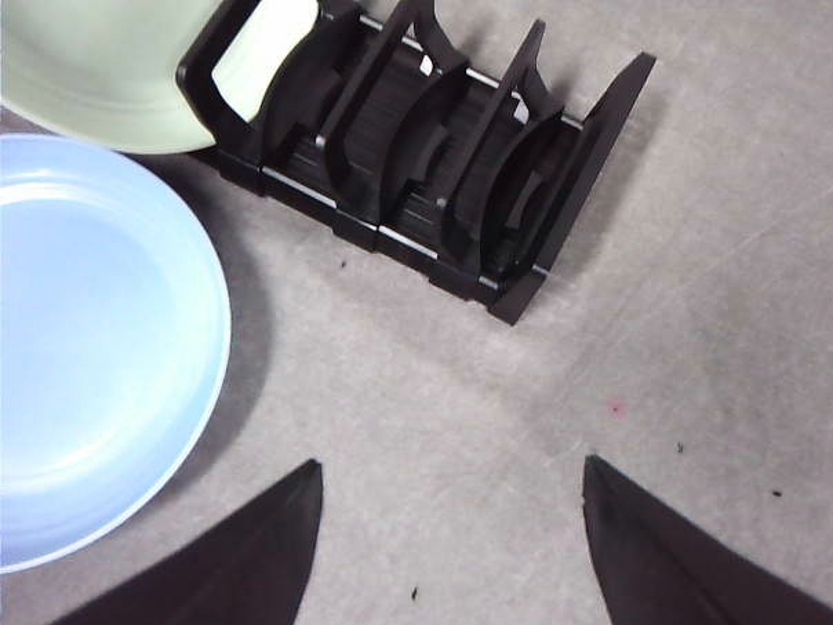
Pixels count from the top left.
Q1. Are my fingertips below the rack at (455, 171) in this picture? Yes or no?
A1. yes

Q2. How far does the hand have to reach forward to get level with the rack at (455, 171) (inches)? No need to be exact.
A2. 6 in

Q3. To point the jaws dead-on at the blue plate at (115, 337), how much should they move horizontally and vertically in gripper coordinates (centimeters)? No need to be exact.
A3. 16 cm left, 4 cm down

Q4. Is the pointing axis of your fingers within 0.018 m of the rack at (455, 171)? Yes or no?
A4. no

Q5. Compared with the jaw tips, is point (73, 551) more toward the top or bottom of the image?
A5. bottom

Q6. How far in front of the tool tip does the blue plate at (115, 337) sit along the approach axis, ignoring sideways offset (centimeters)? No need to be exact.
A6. 17 cm

